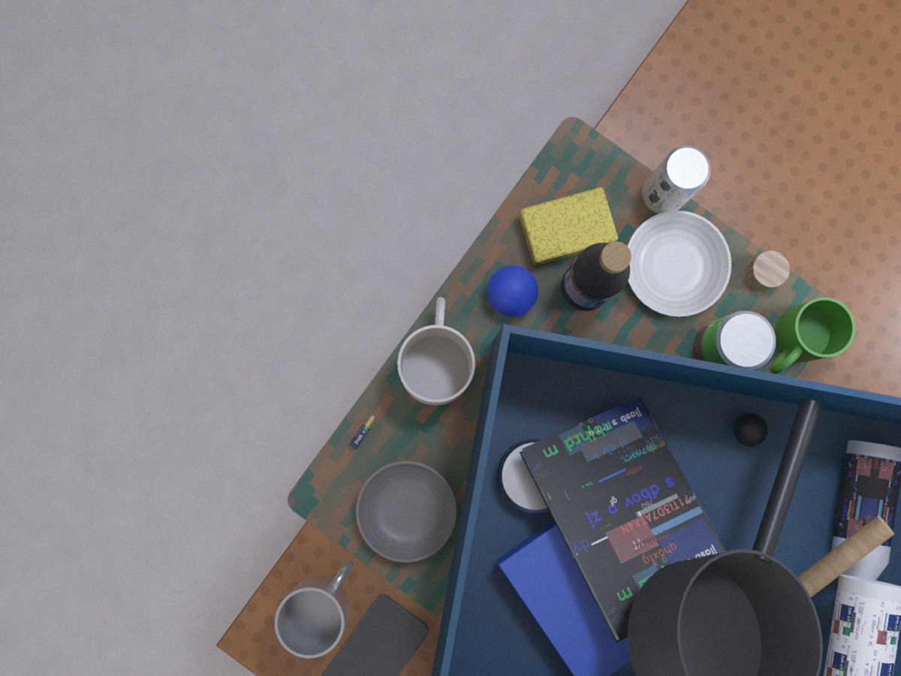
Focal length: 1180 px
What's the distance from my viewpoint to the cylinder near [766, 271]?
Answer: 4.5 feet
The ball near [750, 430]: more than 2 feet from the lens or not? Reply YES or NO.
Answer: YES
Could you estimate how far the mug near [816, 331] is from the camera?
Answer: 4.6 feet
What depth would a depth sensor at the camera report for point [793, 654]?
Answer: 3.9 feet
